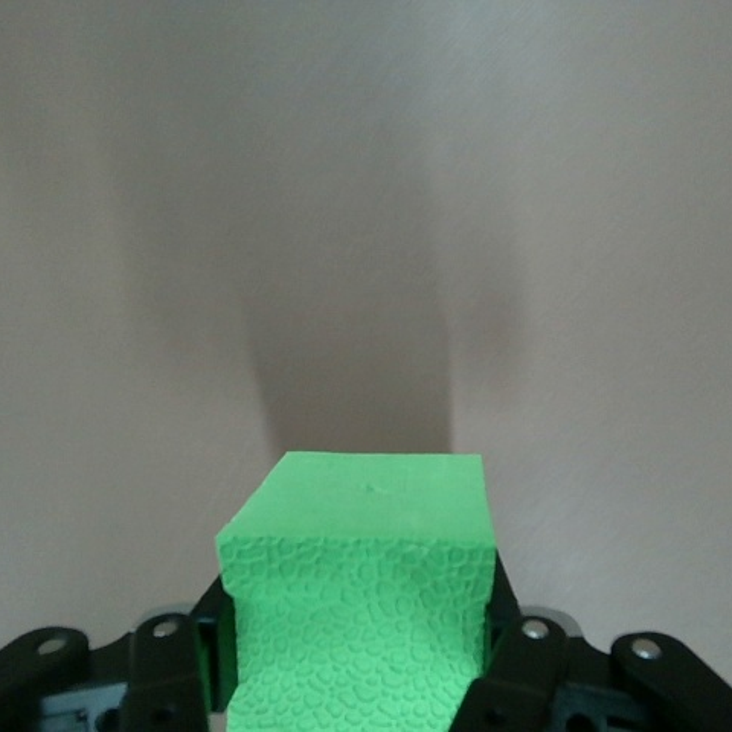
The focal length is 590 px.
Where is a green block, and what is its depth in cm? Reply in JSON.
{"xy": [357, 557], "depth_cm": 12.3}
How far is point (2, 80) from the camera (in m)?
0.219
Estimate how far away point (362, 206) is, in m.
0.216
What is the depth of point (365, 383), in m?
0.223
